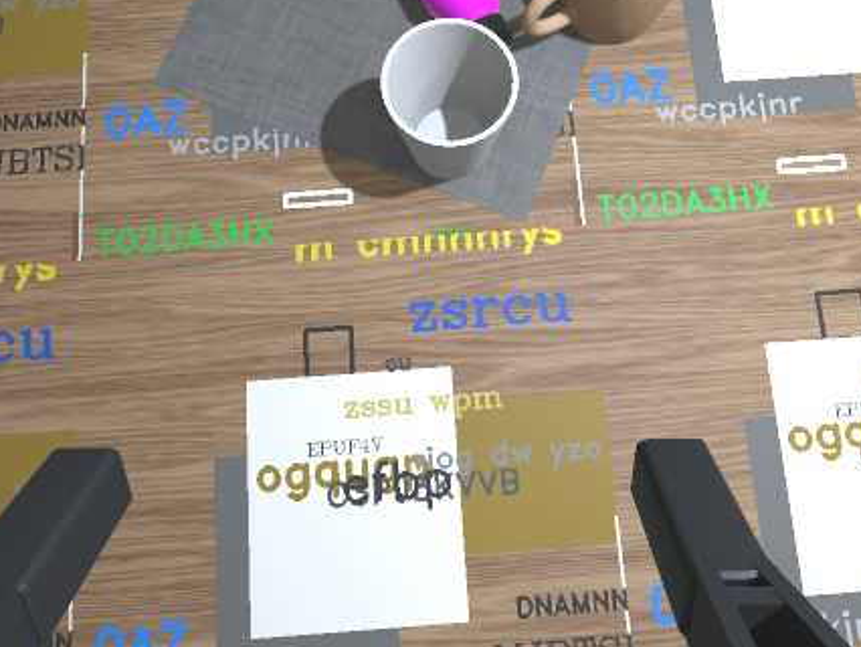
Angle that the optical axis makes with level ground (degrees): 83 deg
